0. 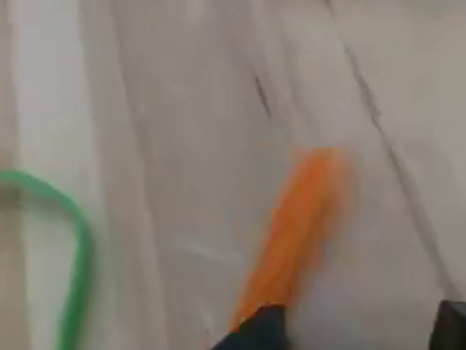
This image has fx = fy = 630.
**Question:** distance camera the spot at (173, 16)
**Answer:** 14.2 centimeters

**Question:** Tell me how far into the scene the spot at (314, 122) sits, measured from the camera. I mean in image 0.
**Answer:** 11.9 centimeters

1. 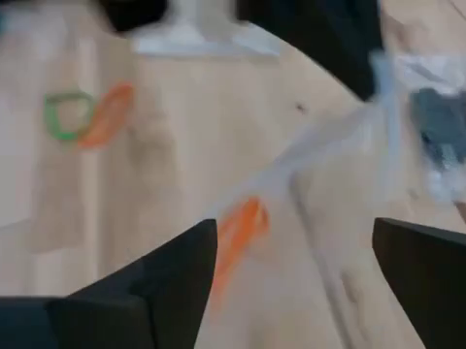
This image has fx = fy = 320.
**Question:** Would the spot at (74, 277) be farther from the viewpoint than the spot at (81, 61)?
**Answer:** nope

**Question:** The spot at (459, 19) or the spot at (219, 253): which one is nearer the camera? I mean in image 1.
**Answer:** the spot at (219, 253)

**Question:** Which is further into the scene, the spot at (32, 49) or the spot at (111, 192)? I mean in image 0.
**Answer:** the spot at (32, 49)

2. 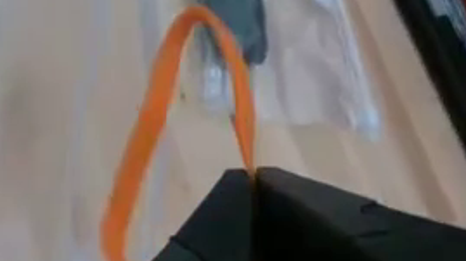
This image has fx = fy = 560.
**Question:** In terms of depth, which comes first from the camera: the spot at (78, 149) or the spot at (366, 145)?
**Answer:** the spot at (78, 149)

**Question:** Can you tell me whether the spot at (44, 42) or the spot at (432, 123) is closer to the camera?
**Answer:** the spot at (44, 42)

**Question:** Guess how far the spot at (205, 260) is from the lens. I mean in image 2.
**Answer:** 7.1 centimeters

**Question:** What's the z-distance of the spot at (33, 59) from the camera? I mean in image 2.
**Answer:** 28.3 centimeters

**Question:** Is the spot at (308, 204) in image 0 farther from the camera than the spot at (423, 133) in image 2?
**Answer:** nope

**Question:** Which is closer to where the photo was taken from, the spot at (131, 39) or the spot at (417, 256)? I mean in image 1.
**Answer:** the spot at (417, 256)

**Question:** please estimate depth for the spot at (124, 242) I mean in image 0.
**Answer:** 11.6 centimeters

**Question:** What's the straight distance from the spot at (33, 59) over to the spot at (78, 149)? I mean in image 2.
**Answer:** 5.3 centimeters

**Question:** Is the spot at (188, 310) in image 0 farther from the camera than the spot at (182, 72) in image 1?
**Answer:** nope

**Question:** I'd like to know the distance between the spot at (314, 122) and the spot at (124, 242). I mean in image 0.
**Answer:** 4.2 centimeters

